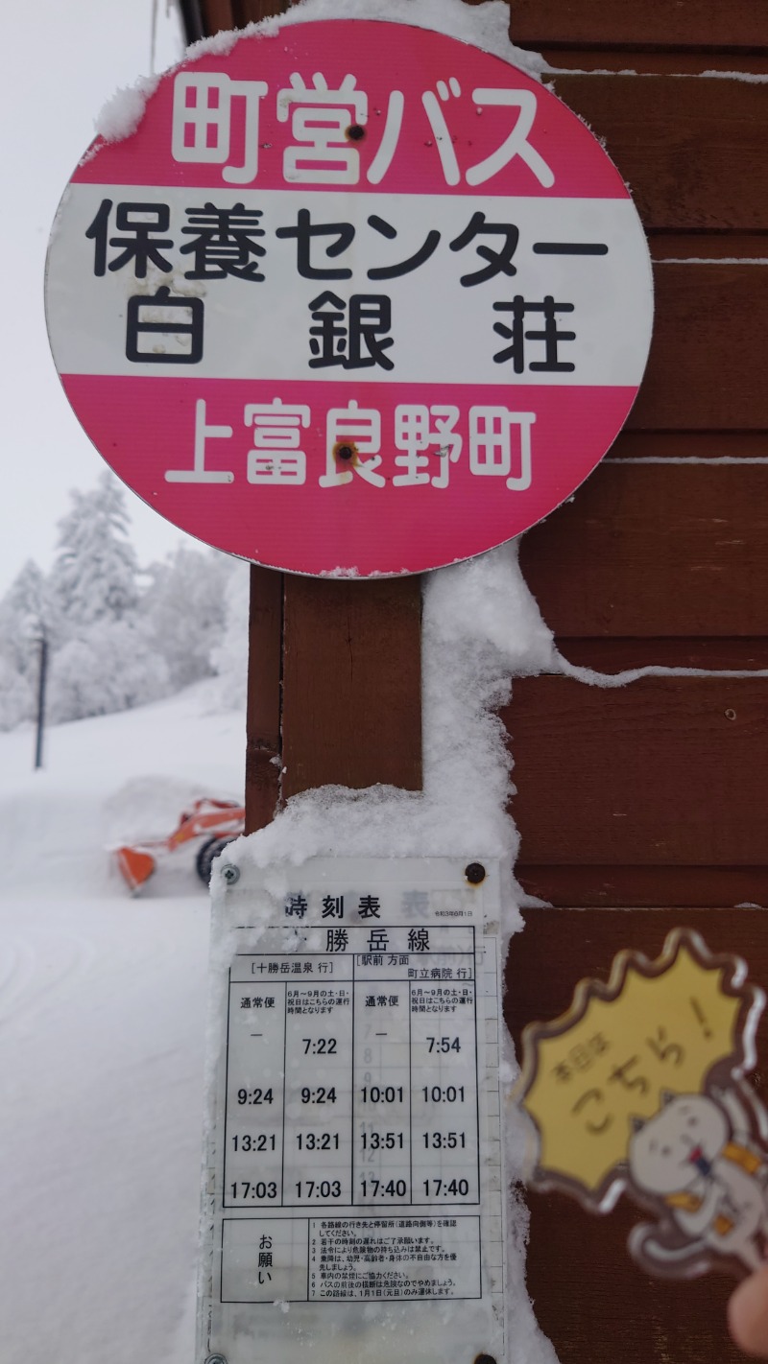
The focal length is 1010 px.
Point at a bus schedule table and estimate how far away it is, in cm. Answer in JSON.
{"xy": [355, 1072], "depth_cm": 71.3}
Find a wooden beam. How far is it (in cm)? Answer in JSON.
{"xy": [262, 697], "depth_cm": 77.8}
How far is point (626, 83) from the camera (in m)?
0.837
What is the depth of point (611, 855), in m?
0.767
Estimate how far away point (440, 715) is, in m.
0.768
